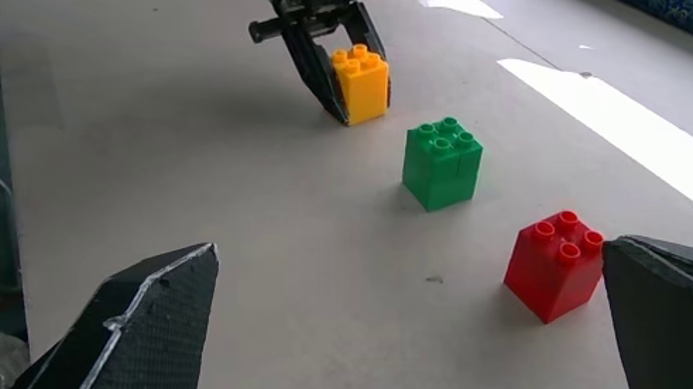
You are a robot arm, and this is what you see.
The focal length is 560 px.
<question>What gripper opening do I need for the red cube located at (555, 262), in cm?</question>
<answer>about 4.7 cm</answer>
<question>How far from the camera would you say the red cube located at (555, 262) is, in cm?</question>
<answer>about 24.5 cm</answer>
